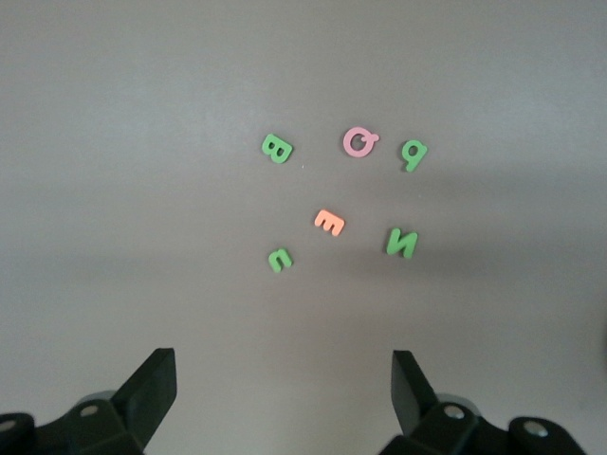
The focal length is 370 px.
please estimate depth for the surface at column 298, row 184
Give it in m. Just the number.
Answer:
0.428
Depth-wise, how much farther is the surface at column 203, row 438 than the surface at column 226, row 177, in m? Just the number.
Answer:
0.082
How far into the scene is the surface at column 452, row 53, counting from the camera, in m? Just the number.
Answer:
0.389
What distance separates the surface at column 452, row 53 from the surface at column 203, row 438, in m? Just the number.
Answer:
0.580
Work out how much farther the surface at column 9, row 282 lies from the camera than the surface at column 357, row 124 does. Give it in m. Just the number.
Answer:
0.065
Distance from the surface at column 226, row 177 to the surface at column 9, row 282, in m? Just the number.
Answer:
0.323
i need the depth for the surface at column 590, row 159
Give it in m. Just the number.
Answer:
0.406
